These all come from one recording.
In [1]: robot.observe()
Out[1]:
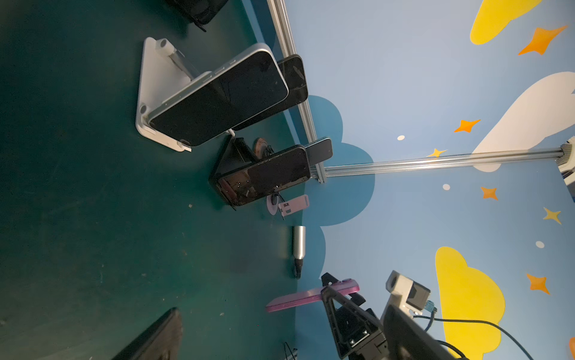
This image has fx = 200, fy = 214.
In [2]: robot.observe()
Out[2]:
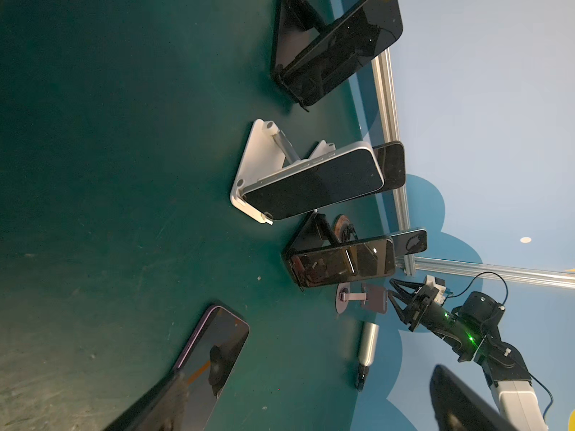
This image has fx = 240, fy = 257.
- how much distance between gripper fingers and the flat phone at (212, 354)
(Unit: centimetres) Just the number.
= 20.8
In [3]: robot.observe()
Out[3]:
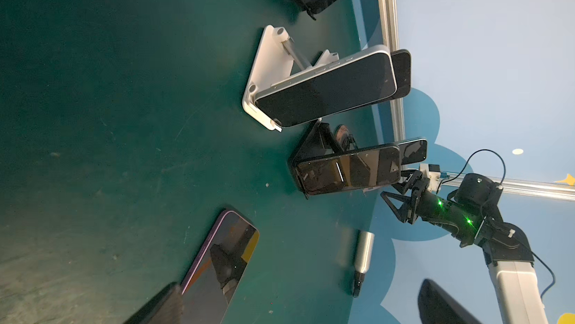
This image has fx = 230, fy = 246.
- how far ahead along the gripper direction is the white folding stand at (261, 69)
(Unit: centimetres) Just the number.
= 22.6
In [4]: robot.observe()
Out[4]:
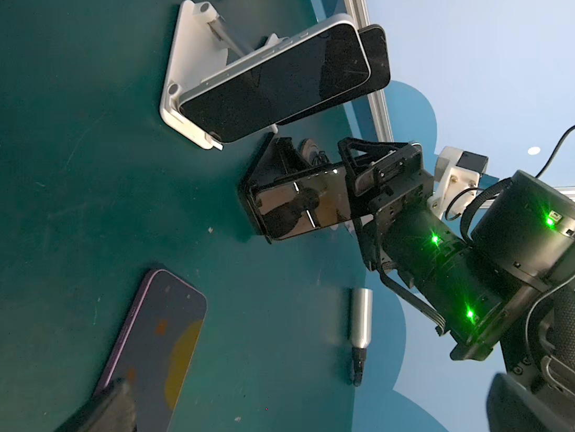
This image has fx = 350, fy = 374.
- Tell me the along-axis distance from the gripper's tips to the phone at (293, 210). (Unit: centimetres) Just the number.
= 26.6
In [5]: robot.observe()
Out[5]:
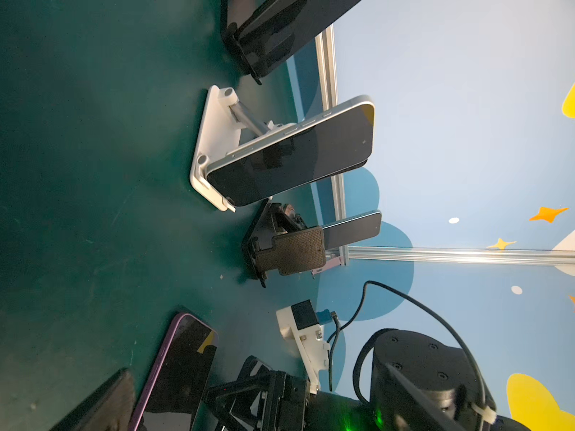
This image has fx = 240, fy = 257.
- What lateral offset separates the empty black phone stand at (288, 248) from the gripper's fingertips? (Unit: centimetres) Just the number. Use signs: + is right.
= 4.7
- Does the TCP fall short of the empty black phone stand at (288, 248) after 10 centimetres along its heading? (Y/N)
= Y
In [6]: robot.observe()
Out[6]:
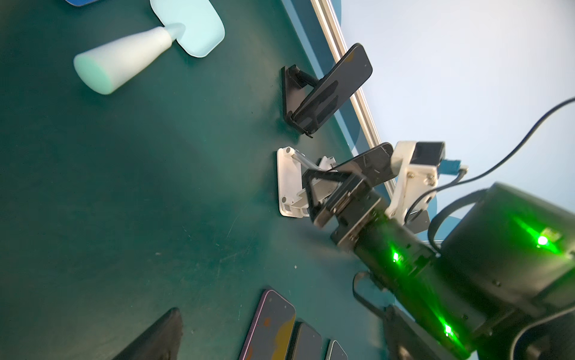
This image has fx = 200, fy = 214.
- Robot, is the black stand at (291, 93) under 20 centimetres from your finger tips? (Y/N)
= N
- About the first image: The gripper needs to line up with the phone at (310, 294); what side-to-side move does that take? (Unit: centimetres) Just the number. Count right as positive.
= 4.9
